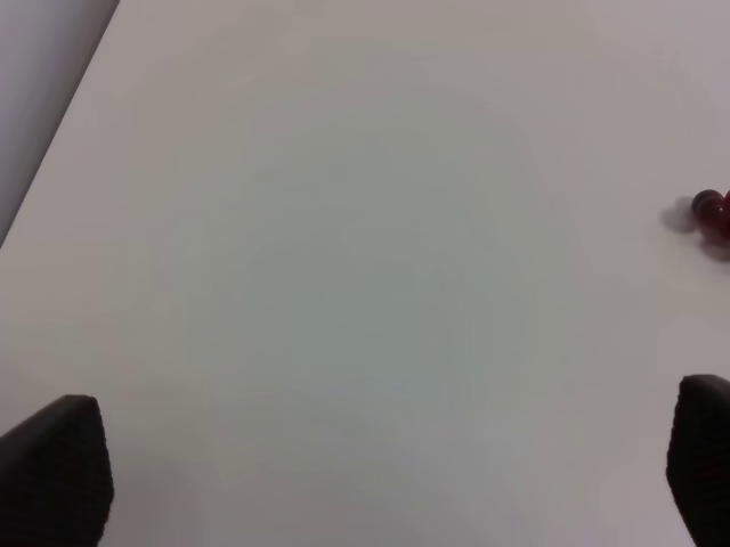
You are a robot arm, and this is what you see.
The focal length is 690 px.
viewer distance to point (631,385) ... 39 cm
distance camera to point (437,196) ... 46 cm
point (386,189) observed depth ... 46 cm
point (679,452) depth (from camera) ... 12 cm
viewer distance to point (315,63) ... 52 cm
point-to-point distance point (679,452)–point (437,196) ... 35 cm
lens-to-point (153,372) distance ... 39 cm
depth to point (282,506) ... 35 cm
